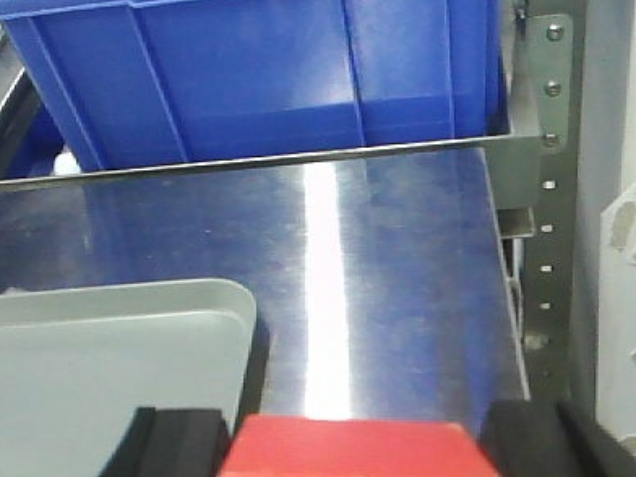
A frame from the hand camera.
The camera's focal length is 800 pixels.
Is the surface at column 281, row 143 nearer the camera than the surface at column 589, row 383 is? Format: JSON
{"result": true}
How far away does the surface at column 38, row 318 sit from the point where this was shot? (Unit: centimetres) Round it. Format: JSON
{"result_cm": 46}
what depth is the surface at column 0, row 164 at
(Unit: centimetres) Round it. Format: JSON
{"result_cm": 68}
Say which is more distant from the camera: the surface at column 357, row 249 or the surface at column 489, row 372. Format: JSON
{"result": "surface at column 357, row 249"}
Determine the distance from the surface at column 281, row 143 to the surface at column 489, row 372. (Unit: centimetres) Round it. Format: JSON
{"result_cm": 27}
